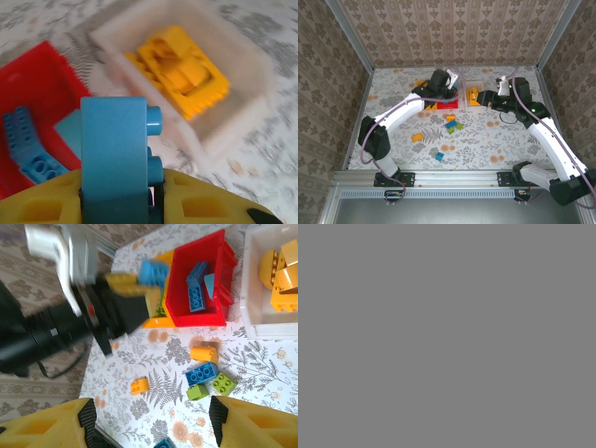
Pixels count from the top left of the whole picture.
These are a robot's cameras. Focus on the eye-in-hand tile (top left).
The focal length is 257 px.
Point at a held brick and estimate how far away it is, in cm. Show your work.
Location: (114, 147)
Endpoints: (81, 172), (162, 172)
Span in pixels = 162 - 81 = 81 px
Real span ~ 2.4 cm
Distance = focal length * real span / span in pixels = 257 * 2.4 / 81 = 7.6 cm
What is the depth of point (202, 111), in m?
0.307
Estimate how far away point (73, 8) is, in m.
0.382
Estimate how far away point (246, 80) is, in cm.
28.5
